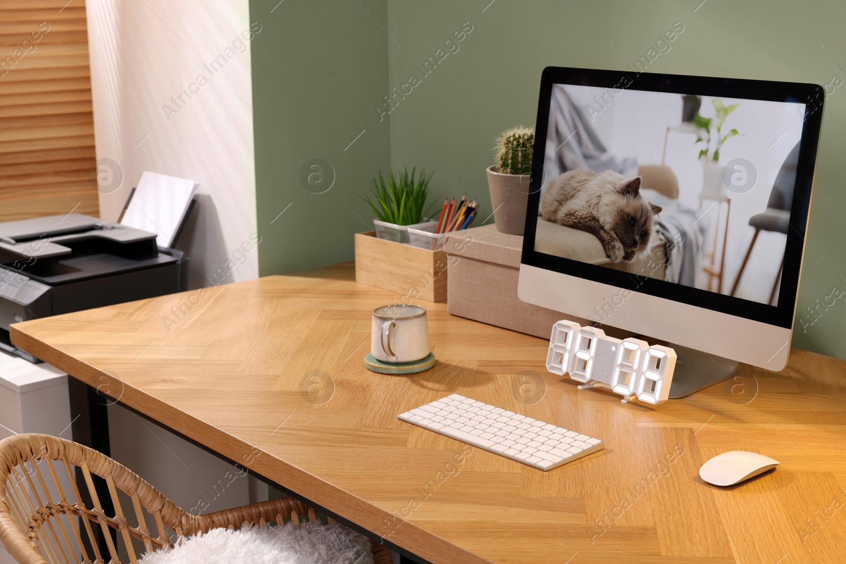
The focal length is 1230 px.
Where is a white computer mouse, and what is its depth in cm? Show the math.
Pixel: (735, 467)
Edges: (699, 473), (776, 460)
Size in pixels = √((776 − 699)² + (473 − 460)²) = 78 px
Real size ≈ 10.0 cm
Depth = focal length × real size ÷ size in pixels = 1230 × 10.0 ÷ 78 = 157.7 cm
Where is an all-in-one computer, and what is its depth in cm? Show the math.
Pixel: (673, 210)
Edges: (562, 67), (785, 362)
Size in pixels = √((785 − 562)² + (362 − 67)²) = 370 px
Real size ≈ 54.3 cm
Depth = focal length × real size ÷ size in pixels = 1230 × 54.3 ÷ 370 = 180.5 cm
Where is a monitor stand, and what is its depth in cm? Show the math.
Pixel: (698, 371)
Edges: (672, 377), (737, 362)
Size in pixels = √((737 − 672)² + (377 − 362)²) = 67 px
Real size ≈ 10.1 cm
Depth = focal length × real size ÷ size in pixels = 1230 × 10.1 ÷ 67 = 185.4 cm
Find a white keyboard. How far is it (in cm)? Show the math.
Pixel: (503, 431)
Edges: (397, 416), (601, 448)
Size in pixels = √((601 − 397)² + (448 − 416)²) = 206 px
Real size ≈ 28.3 cm
Depth = focal length × real size ÷ size in pixels = 1230 × 28.3 ÷ 206 = 169.0 cm
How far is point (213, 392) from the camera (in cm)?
183.7
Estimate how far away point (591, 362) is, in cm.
183.7
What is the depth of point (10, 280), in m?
2.206
